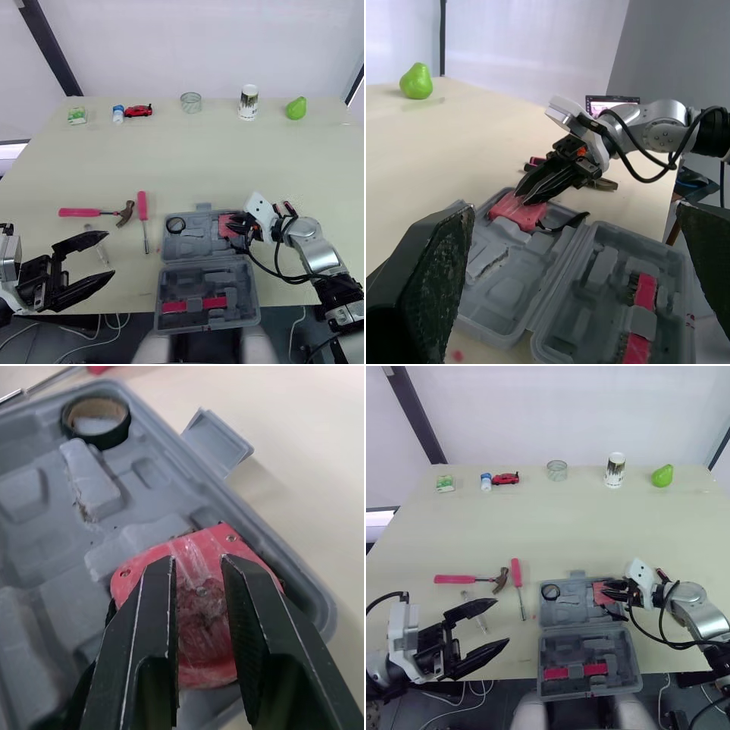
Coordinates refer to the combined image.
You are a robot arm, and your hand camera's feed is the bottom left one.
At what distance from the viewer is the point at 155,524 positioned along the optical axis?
0.14 metres

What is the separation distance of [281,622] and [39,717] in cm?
8.5

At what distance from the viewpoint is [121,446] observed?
17.6 cm

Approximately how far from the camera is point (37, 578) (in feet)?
0.43

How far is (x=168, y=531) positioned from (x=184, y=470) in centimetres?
4.1

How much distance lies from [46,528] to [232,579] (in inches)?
4.05

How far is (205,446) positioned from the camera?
6.29 inches

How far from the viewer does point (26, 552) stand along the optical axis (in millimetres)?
138

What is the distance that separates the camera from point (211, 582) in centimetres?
10.6

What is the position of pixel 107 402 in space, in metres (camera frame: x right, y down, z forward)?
(-0.048, -0.094, 0.187)

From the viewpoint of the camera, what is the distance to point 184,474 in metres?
0.16

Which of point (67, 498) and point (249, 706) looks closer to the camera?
point (249, 706)

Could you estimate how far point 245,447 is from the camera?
0.15m

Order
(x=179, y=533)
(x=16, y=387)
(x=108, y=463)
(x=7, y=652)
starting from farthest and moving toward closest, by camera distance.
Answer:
(x=16, y=387) > (x=108, y=463) > (x=179, y=533) > (x=7, y=652)

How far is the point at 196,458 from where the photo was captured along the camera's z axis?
0.15m

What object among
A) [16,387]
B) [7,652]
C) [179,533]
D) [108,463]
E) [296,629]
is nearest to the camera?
[296,629]

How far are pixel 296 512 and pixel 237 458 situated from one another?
41 millimetres

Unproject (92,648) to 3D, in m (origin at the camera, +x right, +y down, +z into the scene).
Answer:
(-0.035, 0.039, 0.114)

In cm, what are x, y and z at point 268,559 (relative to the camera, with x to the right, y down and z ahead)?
(3.6, 0.5, 12.6)

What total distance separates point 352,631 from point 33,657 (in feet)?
0.41

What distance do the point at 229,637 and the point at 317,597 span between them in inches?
1.62

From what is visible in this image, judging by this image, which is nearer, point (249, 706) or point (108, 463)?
point (249, 706)
